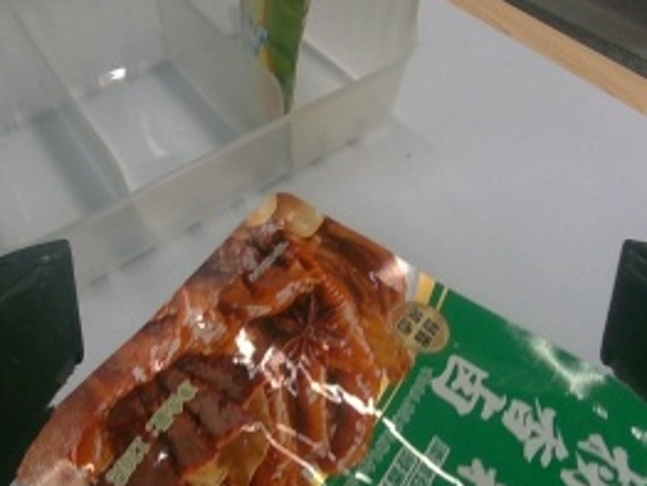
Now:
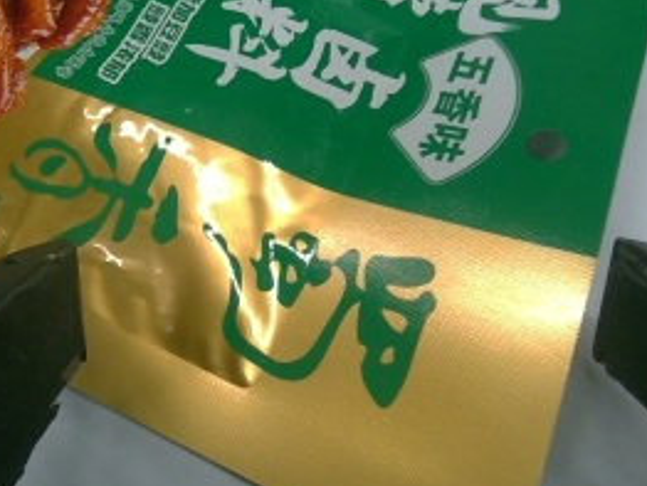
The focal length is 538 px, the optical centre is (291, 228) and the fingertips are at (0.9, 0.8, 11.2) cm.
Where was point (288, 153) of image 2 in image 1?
out of view
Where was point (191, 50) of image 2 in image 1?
out of view
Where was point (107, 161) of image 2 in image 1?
out of view
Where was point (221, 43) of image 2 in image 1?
out of view
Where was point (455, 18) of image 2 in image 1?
out of view
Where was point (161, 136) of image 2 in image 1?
out of view
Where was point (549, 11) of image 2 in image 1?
out of view
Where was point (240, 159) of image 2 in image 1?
out of view
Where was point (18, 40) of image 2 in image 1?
[302, 455]
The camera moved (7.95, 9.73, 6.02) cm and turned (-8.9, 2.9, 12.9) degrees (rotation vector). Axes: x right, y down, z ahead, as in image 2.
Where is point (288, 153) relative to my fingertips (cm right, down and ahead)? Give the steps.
Same point in image 1: out of view, so can't triangulate
Depth ≈ 11.8 cm
Right of the camera = (x − centre x) × depth / focal length = (288 − 291) × 11.8 / 538 = -0.1 cm
Down from the camera = (y − centre y) × depth / focal length = (153 − 228) × 11.8 / 538 = -1.6 cm
From the fingertips = (right, down, depth) − fingertips = (-0.1, -1.6, 11.8) − (0.9, 0.8, 11.2) = (-1.0, -2.4, 0.6) cm
Between the fingers? no
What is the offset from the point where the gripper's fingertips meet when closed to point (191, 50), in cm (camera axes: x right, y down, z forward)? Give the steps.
Same point in image 1: out of view, so can't triangulate
Depth ≈ 13.2 cm
Right of the camera = (x − centre x) × depth / focal length = (191 − 291) × 13.2 / 538 = -2.5 cm
Down from the camera = (y − centre y) × depth / focal length = (50 − 228) × 13.2 / 538 = -4.4 cm
From the fingertips = (right, down, depth) − fingertips = (-2.5, -4.4, 13.2) − (0.9, 0.8, 11.2) = (-3.4, -5.2, 2.0) cm
Between the fingers? no
